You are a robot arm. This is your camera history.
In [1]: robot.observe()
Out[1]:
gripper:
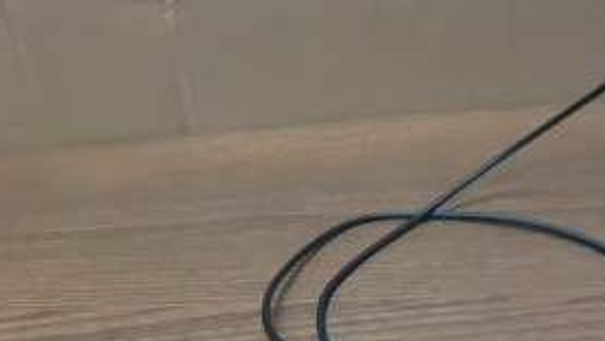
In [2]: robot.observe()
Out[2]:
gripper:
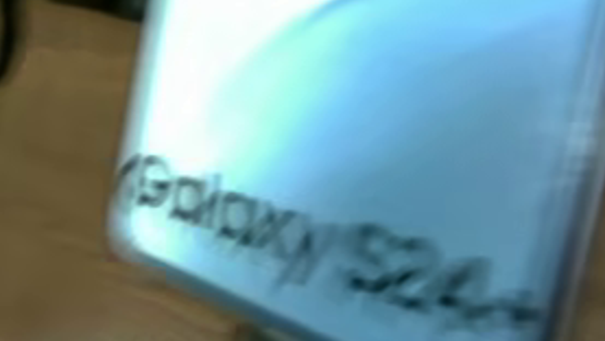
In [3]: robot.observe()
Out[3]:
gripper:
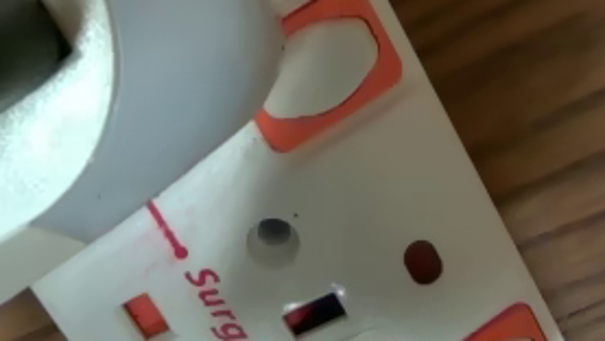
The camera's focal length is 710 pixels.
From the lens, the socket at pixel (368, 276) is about 0.102 metres away.
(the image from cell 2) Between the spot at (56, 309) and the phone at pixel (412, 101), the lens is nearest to the phone at pixel (412, 101).
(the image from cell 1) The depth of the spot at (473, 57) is 0.610 metres.
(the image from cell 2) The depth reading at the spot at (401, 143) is 0.087 metres.
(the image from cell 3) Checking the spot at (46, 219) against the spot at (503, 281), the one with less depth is the spot at (46, 219).
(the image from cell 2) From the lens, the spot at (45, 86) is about 0.717 metres away.
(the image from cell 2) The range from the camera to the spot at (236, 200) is 0.102 metres.
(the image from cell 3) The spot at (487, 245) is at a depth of 0.106 metres.
